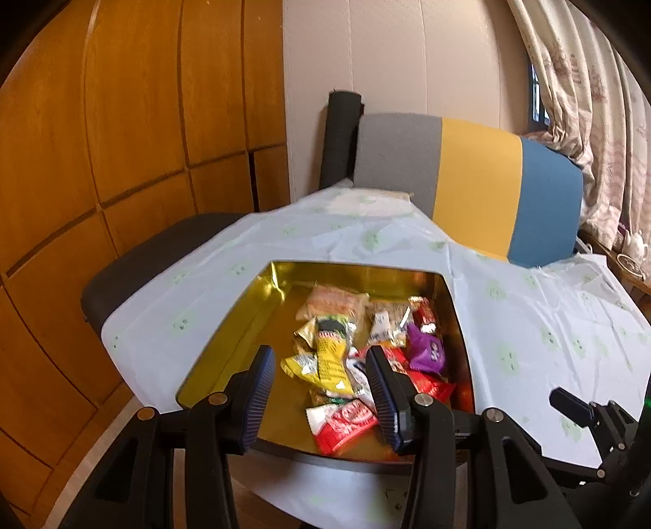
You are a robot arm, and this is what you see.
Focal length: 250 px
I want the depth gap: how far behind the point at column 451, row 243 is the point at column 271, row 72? 47.8 cm
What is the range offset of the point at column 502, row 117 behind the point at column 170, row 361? 50.3 cm
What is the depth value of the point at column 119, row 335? 33.2 cm
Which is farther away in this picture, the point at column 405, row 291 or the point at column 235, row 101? The point at column 235, row 101
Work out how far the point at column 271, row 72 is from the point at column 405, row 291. 140.5 cm
